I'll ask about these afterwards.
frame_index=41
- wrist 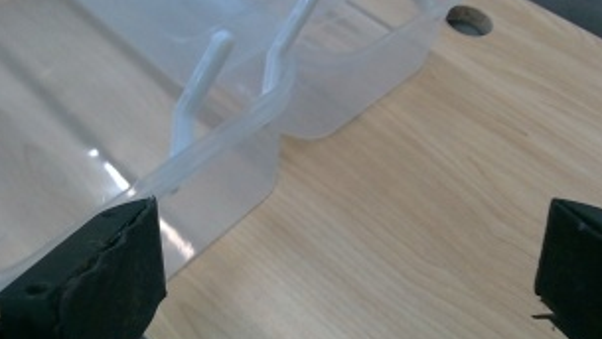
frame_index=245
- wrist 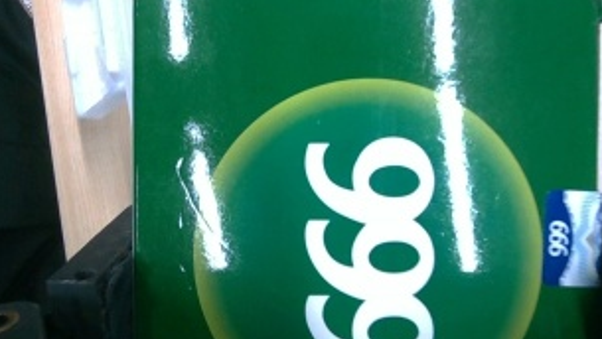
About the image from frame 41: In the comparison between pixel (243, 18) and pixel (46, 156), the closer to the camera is pixel (46, 156).
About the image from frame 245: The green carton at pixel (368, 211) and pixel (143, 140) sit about 0.039 m from each other.
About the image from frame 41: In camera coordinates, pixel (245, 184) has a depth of 0.274 m.
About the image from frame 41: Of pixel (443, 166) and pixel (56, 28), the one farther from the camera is pixel (56, 28).
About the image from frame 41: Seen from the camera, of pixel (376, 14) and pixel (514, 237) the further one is pixel (376, 14).
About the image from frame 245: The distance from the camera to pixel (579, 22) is 0.070 m.
